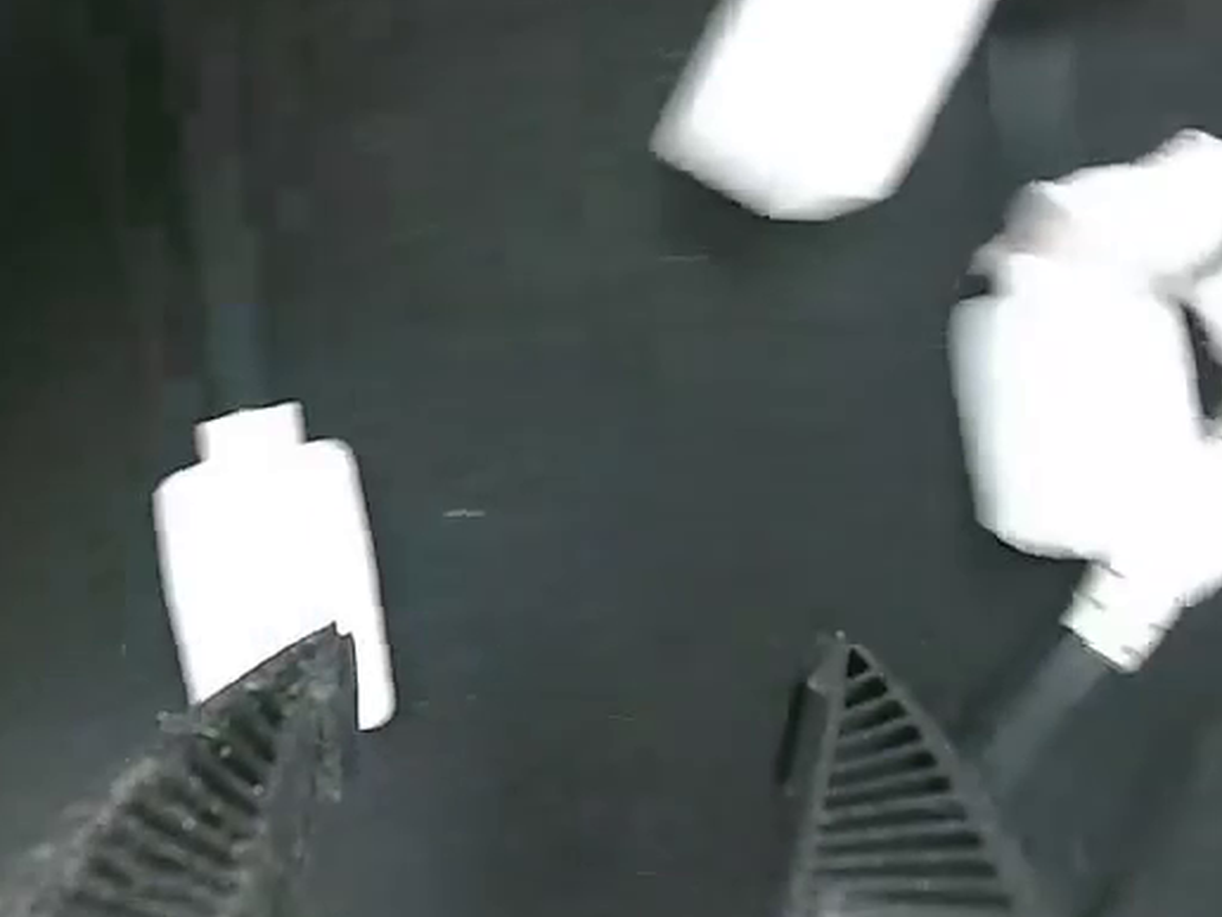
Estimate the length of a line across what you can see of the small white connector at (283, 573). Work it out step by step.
Actual span: about 3.9 cm
Opposite edges: (163, 593), (376, 558)
Span in pixels = sqrt((376 - 163)^2 + (593 - 558)^2) = 216 px
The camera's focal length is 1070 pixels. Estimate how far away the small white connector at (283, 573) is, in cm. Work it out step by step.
Depth = focal length * actual span / span in pixels = 1070 * 3.9 / 216 = 19.3 cm
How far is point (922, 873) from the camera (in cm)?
9.0
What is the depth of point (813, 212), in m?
0.203
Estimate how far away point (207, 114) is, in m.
0.185
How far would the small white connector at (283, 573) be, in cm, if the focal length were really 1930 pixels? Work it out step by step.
Depth = focal length * actual span / span in pixels = 1930 * 3.9 / 216 = 34.8 cm
